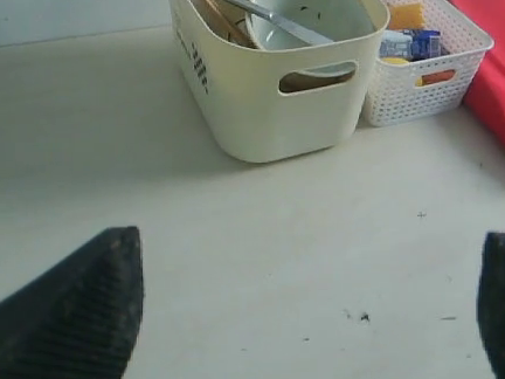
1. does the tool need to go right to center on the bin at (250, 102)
no
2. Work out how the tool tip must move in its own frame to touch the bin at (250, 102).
left 2.2 in, then down 3.6 in, then forward 14.7 in
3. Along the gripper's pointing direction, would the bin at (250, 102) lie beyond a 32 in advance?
no
